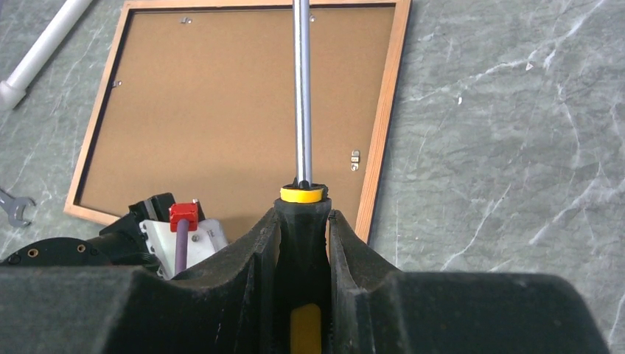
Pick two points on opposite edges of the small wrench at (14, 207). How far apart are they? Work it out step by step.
True span ≈ 4.2 cm
Endpoints: (9, 222), (18, 197)
Span in pixels = √((18 − 9)² + (222 − 197)²) = 27 px
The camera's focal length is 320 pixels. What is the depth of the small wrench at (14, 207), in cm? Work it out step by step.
Depth = focal length × true span ÷ span in pixels = 320 × 4.2 ÷ 27 = 49.8 cm
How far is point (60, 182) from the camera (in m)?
0.492
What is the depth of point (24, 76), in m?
0.532
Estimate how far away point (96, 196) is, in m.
0.465
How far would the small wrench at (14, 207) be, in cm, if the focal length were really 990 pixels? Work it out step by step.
Depth = focal length × true span ÷ span in pixels = 990 × 4.2 ÷ 27 = 154.0 cm
